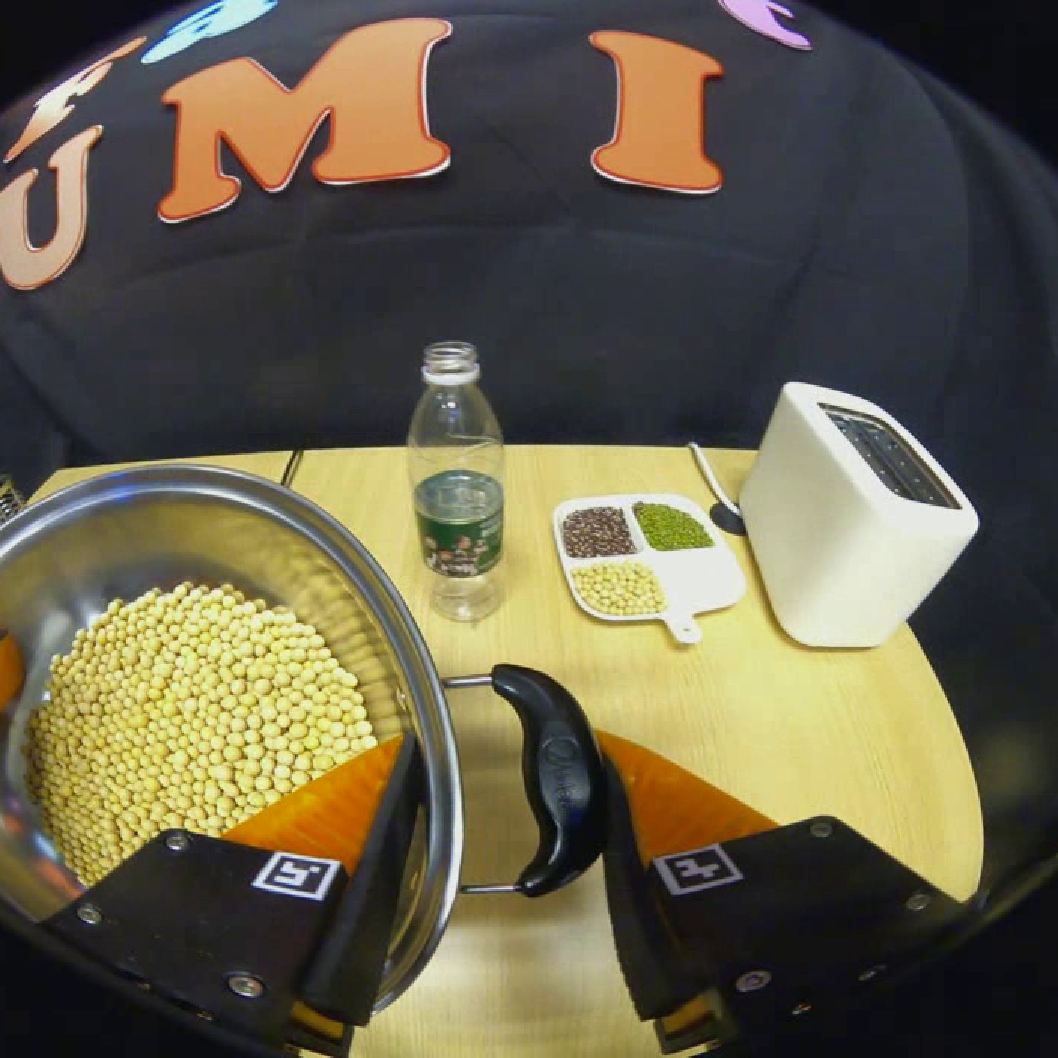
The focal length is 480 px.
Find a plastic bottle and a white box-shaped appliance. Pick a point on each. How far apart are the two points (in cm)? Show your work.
Plastic bottle: at (456, 446), depth ≈ 26.9 cm
White box-shaped appliance: at (857, 513), depth ≈ 25.4 cm
Difference in the image plane ≈ 26.8 cm
Depth difference = 26.9 - 25.4 = 1.5 cm
Straight-line distance = √(difference in the image plane² + depth difference²) = √(26.8² + 1.5²) = 26.8 cm
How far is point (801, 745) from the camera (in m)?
0.257
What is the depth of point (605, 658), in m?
0.338
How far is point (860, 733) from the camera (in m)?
0.253
